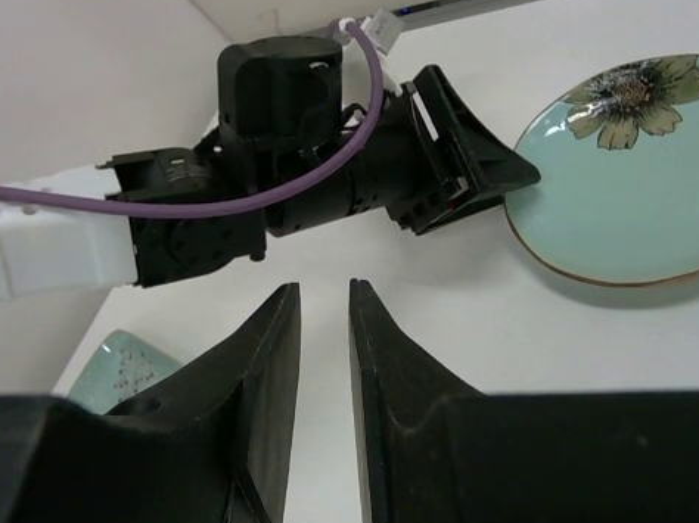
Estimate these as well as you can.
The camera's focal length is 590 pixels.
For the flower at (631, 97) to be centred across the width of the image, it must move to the left.
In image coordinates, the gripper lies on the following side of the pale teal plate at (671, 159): left.
